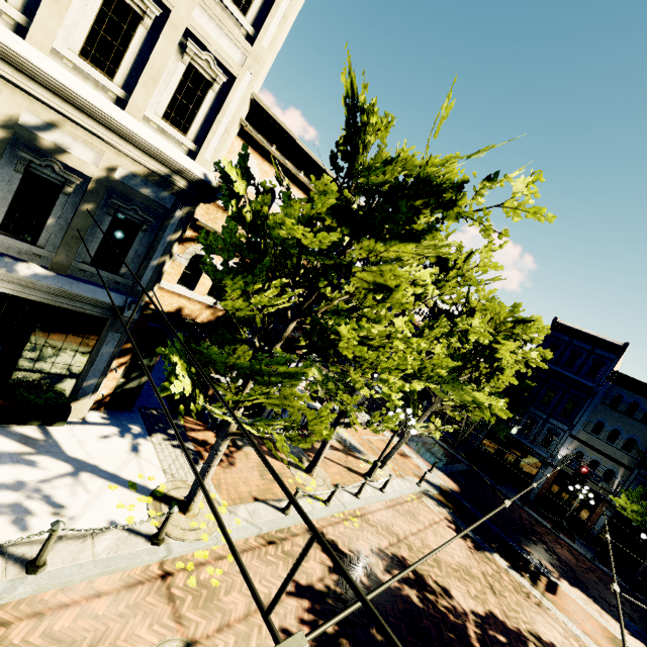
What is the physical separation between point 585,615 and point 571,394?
57.2ft

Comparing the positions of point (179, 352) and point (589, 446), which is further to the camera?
point (589, 446)

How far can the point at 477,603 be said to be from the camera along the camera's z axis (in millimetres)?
10758

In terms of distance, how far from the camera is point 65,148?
6492mm

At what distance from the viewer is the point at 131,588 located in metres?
5.93

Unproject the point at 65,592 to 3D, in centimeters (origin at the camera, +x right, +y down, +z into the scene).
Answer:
(-429, 448, 538)

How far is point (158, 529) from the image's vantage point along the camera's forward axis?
7082 mm

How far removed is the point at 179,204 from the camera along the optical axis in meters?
8.15

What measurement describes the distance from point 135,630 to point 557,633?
14.3 metres

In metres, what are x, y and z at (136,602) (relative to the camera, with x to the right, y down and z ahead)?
(-3.34, 4.98, 5.79)

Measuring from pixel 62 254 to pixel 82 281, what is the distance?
0.69 m

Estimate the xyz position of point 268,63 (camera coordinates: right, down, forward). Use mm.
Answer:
(-1385, -6544, 8133)

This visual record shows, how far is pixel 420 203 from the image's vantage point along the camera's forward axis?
5949 millimetres

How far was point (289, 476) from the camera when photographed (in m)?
11.6

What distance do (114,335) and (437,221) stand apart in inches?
327

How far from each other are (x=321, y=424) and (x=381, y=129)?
619cm

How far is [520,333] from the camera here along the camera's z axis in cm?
1325

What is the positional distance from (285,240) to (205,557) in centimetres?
716

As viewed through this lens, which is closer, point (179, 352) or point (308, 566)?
point (179, 352)

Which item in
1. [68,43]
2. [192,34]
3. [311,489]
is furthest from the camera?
[311,489]

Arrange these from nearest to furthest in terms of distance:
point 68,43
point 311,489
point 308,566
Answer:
point 68,43 < point 308,566 < point 311,489

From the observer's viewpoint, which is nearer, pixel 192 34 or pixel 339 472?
pixel 192 34

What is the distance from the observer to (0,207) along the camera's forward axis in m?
6.35
